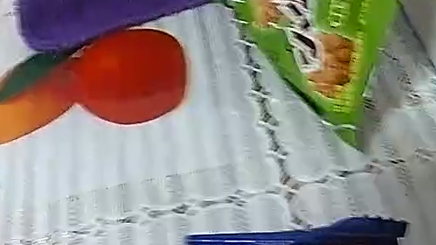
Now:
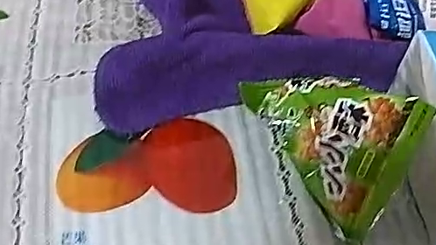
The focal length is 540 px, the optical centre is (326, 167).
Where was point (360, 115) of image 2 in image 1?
out of view
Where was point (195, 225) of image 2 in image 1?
[126, 139]
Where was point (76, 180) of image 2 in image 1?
out of view
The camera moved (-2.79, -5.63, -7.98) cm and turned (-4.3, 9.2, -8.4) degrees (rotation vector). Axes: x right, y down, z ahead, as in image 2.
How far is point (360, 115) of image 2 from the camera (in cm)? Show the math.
Match in image 1: out of view, so can't triangulate
Depth by eye ≈ 21.6 cm
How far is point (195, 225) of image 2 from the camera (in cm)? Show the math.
Match in image 1: (126, 139)
Lens distortion: too large to triangulate
Depth by eye ≈ 22.7 cm
